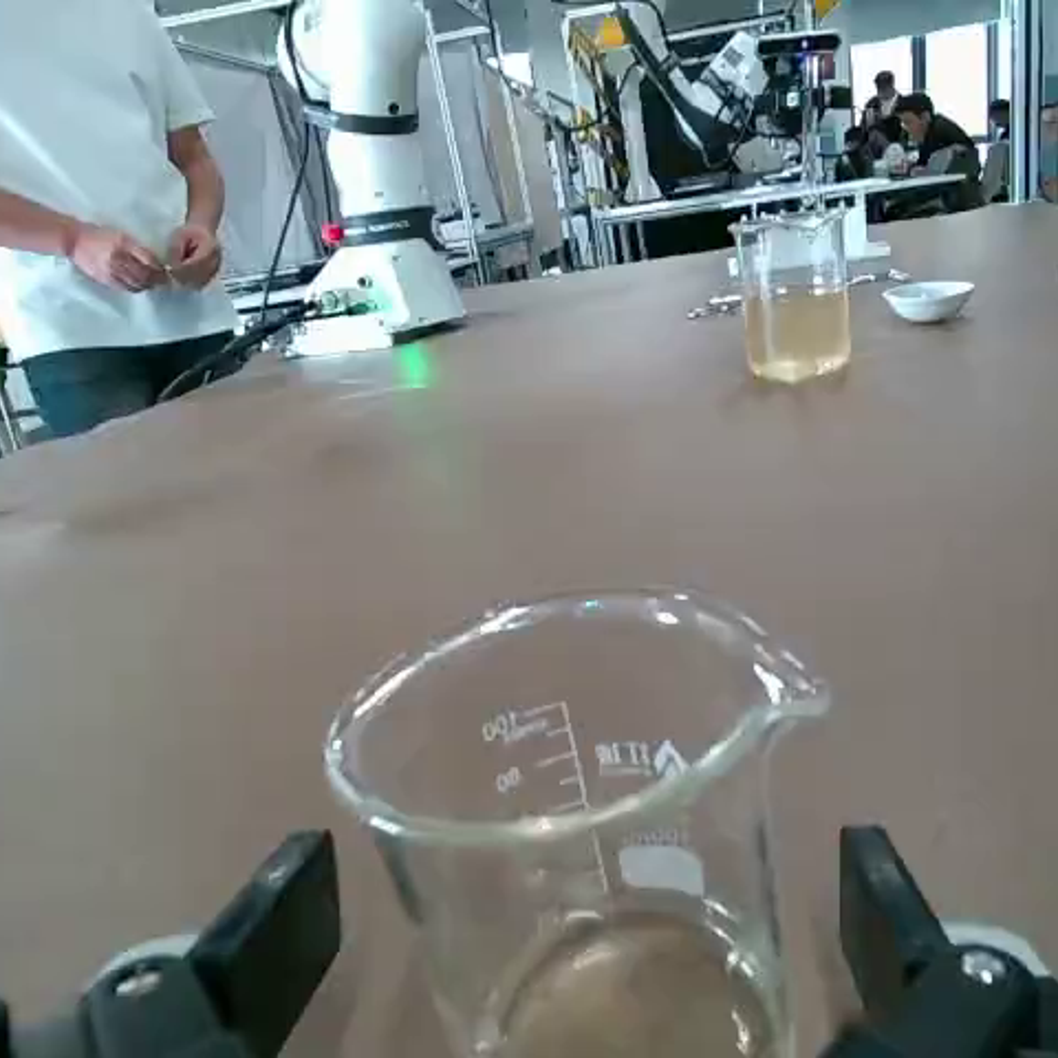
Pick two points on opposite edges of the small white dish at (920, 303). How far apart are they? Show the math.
Actual size ~ 5.8 cm
Opposite edges: (889, 303), (966, 303)
Apparent size = 966 - 889 = 77 px
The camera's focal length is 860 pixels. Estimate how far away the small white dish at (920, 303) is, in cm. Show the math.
Distance = focal length * actual size / apparent size = 860 * 5.8 / 77 = 64.8 cm
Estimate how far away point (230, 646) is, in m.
0.307
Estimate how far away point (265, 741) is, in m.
0.245
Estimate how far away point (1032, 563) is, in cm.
27.9
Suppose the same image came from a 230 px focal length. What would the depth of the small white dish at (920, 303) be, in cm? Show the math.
Distance = focal length * actual size / apparent size = 230 * 5.8 / 77 = 17.3 cm
